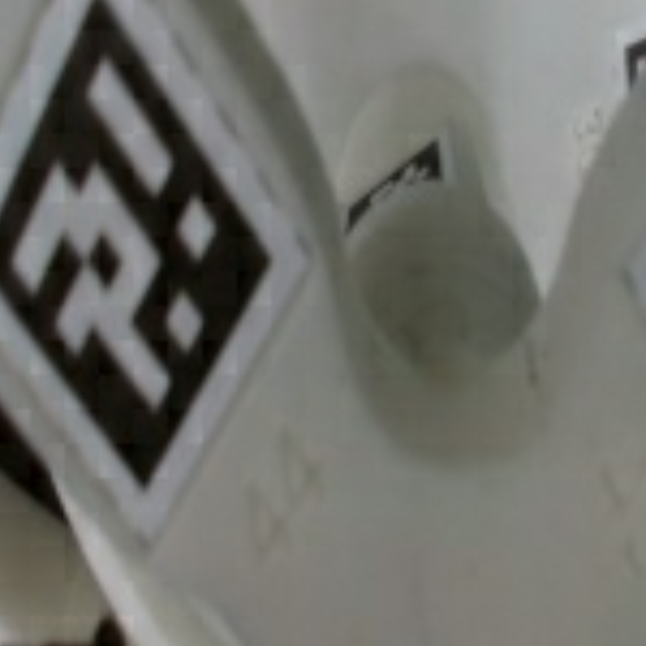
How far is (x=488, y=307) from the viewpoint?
0.10 meters

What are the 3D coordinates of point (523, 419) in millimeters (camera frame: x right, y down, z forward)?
(20, 5, 67)

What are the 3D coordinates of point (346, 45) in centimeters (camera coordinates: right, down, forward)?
(0.6, -3.8, 16.6)

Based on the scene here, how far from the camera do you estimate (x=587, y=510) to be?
0.217 feet

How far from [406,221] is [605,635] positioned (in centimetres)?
5.1

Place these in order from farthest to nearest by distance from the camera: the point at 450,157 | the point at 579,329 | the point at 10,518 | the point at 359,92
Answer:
the point at 10,518 → the point at 359,92 → the point at 450,157 → the point at 579,329

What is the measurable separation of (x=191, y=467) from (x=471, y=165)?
8.2 centimetres

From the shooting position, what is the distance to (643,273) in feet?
0.20

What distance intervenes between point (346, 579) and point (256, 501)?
1.0 cm

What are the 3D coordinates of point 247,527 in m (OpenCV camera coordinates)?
(-0.008, 0.012, 0.071)

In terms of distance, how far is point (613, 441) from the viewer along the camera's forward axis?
0.210 ft

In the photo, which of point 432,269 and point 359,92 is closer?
point 432,269

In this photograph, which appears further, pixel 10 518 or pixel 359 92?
pixel 10 518

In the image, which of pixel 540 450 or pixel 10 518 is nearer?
pixel 540 450

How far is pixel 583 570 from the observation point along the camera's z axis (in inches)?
2.66

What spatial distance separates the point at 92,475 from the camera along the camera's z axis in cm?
7.2

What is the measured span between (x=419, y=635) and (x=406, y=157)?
8.0 cm

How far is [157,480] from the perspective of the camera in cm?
7.1

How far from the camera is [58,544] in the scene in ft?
0.67

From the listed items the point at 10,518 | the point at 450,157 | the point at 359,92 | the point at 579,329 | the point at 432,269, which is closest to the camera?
the point at 579,329

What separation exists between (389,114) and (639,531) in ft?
0.34

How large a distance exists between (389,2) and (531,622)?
4.40 inches

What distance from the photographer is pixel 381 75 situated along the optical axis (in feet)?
0.55
